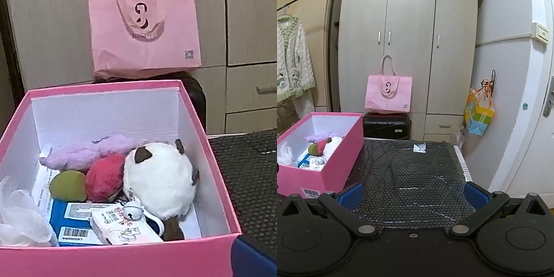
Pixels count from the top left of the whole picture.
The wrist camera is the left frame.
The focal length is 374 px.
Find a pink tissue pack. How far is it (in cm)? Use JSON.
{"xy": [126, 230], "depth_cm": 34.7}
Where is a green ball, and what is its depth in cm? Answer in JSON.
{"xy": [67, 185], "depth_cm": 42.6}
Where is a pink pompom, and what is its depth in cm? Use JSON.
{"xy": [103, 179], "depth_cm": 40.6}
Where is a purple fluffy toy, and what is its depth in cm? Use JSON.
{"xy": [88, 151], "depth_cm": 43.5}
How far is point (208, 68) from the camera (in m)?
1.238
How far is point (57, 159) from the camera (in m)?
0.424
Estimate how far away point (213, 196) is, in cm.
31.0
